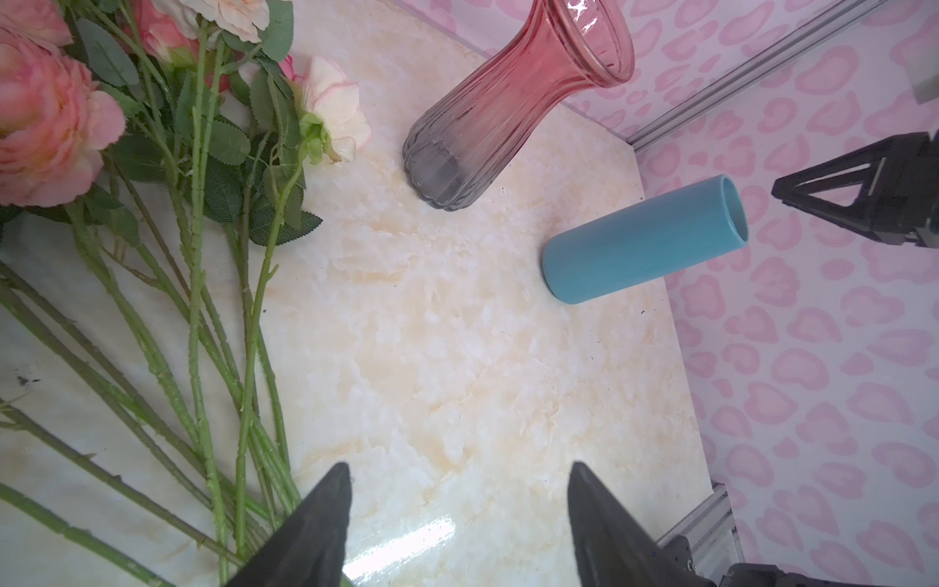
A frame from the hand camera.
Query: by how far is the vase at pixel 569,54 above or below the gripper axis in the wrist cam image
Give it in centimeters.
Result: Up: 12.2 cm.
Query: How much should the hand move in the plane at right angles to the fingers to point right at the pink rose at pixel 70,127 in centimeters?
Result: Left: 18.7 cm, up: 8.4 cm.
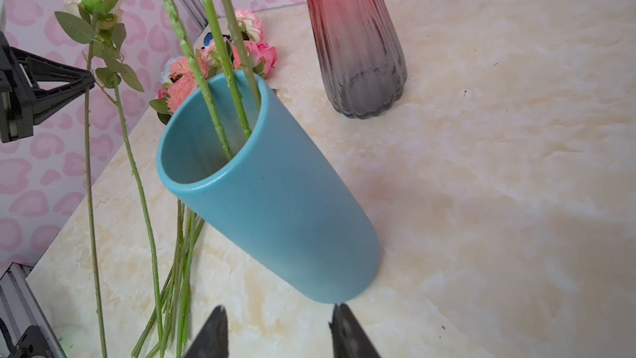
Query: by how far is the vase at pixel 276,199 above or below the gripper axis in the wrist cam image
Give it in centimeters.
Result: Up: 0.8 cm.
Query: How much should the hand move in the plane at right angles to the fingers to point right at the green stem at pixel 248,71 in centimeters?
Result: Left: 1.2 cm, up: 6.3 cm.
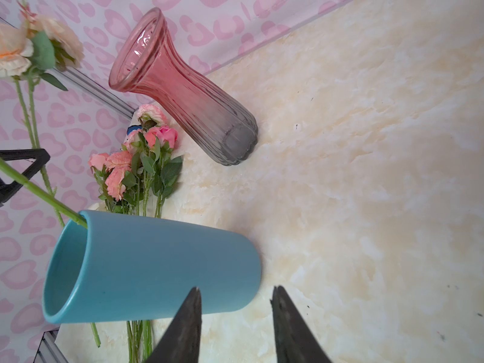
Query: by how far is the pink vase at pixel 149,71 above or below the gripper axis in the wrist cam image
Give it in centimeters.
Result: Up: 8.9 cm.
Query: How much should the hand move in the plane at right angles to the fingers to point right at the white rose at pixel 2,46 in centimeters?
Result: Left: 30.5 cm, up: 11.8 cm.
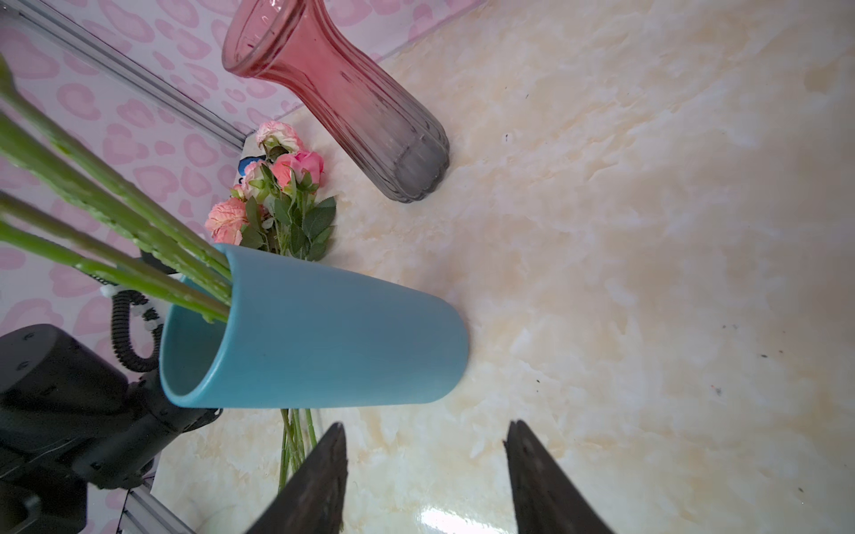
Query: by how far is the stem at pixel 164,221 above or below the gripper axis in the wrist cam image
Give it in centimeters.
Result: Up: 5.0 cm.
